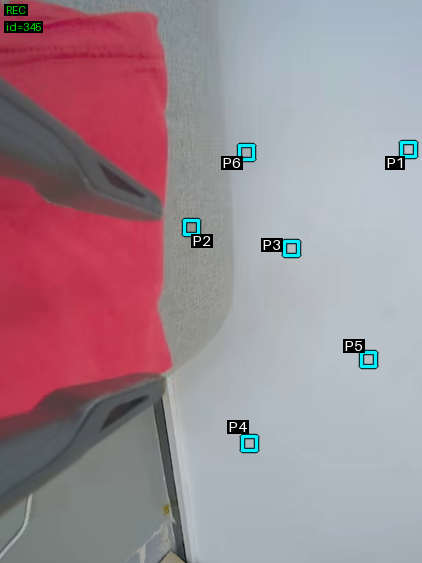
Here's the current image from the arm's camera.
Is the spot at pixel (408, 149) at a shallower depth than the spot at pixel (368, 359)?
yes
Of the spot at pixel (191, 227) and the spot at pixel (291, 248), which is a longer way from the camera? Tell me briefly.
Farther: the spot at pixel (291, 248)
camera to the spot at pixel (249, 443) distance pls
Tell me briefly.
63.5 cm or so.
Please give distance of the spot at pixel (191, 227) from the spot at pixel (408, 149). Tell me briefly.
~22.9 cm
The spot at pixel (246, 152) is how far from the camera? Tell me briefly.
Estimated at 50.1 cm.
